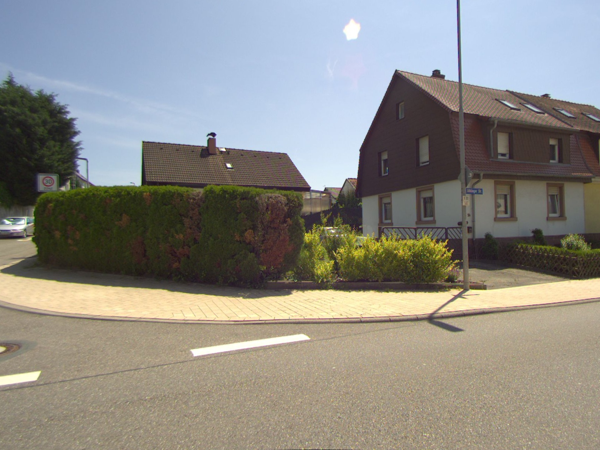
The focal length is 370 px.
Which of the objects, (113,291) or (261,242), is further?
(261,242)

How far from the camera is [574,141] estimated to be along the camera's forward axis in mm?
19145

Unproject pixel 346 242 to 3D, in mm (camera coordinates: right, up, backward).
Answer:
(1222, -428, -9556)

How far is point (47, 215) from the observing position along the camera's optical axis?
449 inches

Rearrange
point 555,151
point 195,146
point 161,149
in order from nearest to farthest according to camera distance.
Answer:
1. point 555,151
2. point 161,149
3. point 195,146

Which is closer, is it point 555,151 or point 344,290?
point 344,290

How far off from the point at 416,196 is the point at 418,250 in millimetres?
10016

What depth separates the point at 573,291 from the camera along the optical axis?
8688 millimetres

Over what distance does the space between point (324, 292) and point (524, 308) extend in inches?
158

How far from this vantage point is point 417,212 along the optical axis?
61.7 feet

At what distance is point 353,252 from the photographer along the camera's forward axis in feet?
30.5

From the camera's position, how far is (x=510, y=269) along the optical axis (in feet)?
41.7

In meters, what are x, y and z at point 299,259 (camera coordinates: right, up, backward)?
(-0.01, -0.90, -9.96)

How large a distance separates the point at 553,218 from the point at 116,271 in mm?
19432

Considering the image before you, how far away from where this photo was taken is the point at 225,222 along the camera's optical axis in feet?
29.2

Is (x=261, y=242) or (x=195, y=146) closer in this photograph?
(x=261, y=242)

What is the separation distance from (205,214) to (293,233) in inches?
86.0

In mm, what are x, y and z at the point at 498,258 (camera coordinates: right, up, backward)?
(7953, -1296, -14355)

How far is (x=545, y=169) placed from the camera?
1717cm

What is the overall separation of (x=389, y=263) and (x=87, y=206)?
8360mm

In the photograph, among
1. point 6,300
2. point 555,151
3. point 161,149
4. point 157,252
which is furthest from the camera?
point 161,149

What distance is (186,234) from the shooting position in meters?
9.27

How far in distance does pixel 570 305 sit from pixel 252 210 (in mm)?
7145
